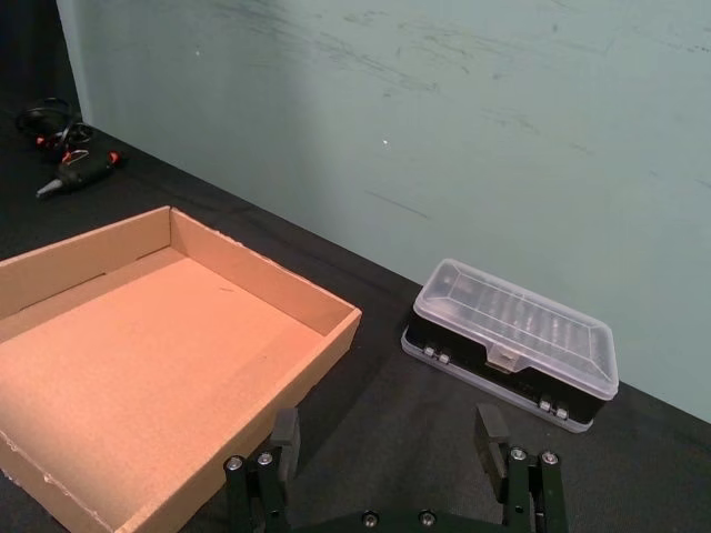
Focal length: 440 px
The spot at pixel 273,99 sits 76 centimeters from the camera.
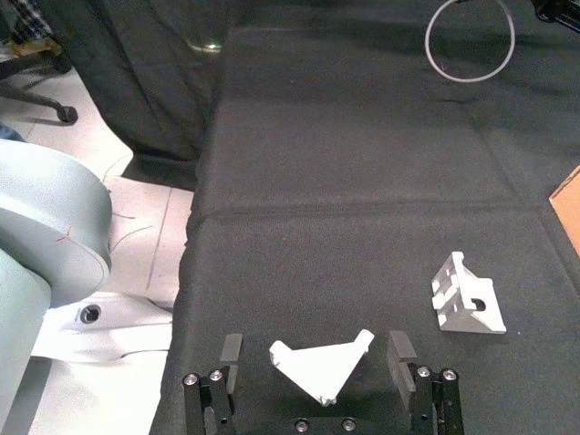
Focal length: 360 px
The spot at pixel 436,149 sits 31 centimeters from the camera.
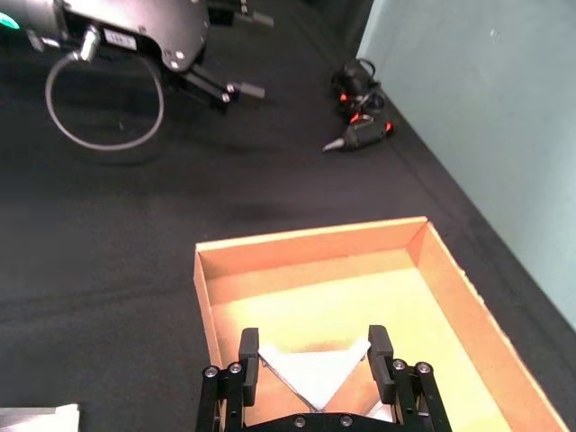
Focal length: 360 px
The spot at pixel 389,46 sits 93 centimeters from the camera.
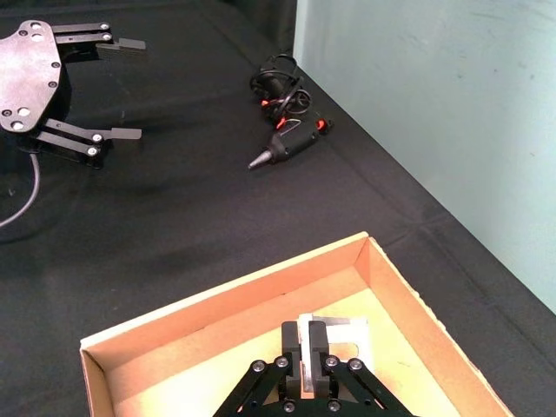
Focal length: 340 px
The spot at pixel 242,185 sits 33 centimeters from the camera.
